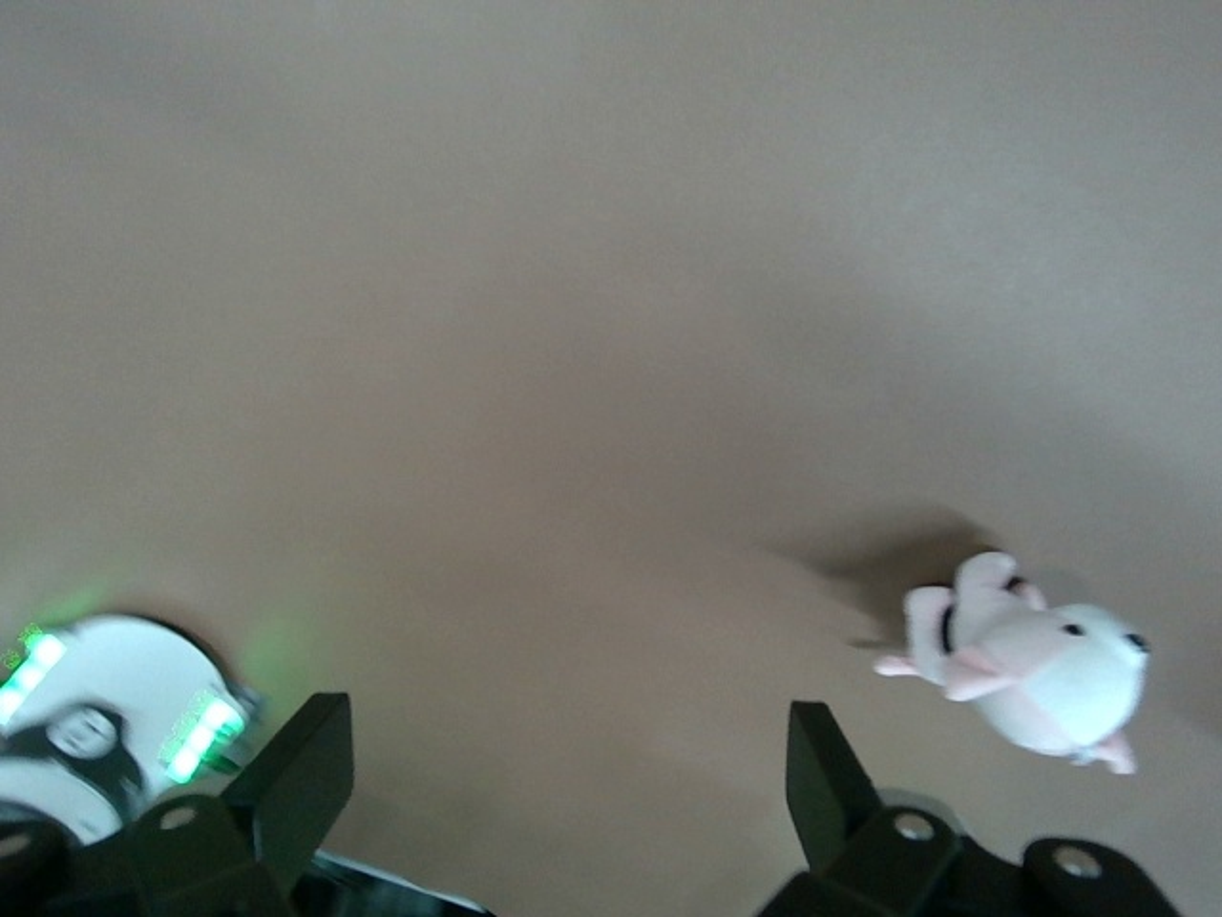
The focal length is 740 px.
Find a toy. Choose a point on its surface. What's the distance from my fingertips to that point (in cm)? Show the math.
Where the fingertips would meet: pixel (569, 746), depth ≈ 16.4 cm
Toy: pixel (1054, 677), depth ≈ 55.0 cm
Forward = object depth − fingertip depth = 55.0 − 16.4 = 38.6 cm
Right of the fingertips ≈ 33.9 cm
Down from the fingertips ≈ 9.6 cm
Straight-line distance = √(forward² + right² + down²) = √(38.6² + 33.9² + 9.6²) = 52.3 cm
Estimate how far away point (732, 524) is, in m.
0.586
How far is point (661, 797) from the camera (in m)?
0.746
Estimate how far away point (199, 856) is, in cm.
9.6
